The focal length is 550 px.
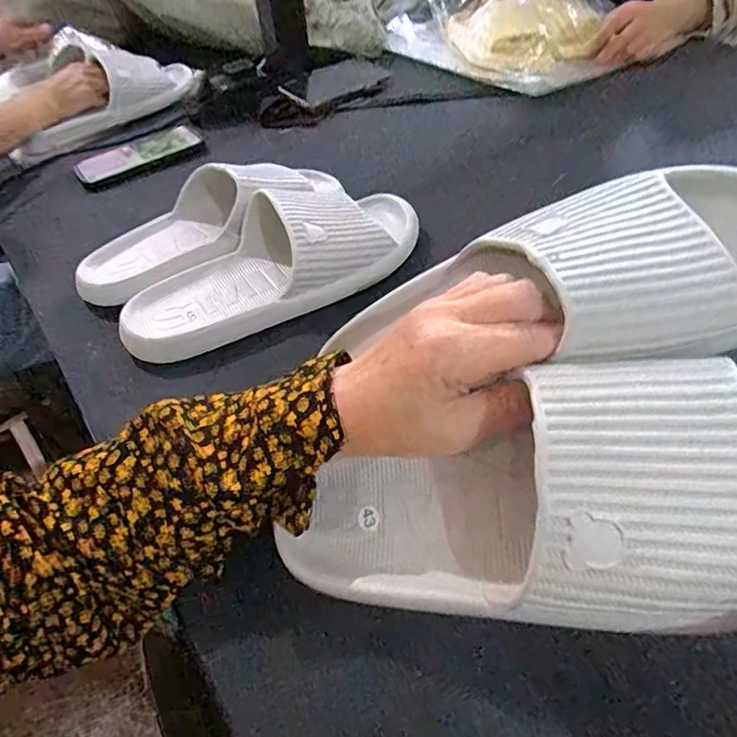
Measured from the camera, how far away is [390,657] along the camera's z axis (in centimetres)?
44.0

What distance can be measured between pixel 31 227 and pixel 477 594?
823 millimetres

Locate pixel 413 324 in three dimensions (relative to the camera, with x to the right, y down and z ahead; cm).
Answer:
(2.0, -1.9, 25.1)

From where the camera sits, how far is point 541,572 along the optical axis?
8.55 inches

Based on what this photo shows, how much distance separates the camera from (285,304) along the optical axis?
1.514ft

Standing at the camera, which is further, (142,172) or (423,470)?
(142,172)

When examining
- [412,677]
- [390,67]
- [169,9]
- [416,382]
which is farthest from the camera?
[169,9]

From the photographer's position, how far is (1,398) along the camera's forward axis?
899mm

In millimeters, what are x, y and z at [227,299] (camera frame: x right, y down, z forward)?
(-125, -61, 482)

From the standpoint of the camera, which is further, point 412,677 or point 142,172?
point 142,172

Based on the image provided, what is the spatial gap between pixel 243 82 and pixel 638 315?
2.610 ft

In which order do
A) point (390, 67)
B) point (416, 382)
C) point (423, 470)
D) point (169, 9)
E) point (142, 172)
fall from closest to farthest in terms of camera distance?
1. point (416, 382)
2. point (423, 470)
3. point (142, 172)
4. point (390, 67)
5. point (169, 9)

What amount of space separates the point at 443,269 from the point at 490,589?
0.591 feet

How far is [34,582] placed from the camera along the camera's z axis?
266 millimetres

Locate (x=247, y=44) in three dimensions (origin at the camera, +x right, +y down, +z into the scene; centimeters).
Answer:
(-25.5, -67.4, 116.0)

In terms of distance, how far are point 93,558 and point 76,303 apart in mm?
708

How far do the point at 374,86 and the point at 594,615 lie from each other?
81.8cm

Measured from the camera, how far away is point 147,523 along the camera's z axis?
282 mm

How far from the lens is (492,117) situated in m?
0.721

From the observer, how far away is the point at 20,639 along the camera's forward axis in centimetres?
26.1

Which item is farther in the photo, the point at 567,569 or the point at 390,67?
the point at 390,67

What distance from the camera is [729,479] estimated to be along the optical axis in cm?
21.4

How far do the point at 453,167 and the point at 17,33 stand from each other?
1.135 metres
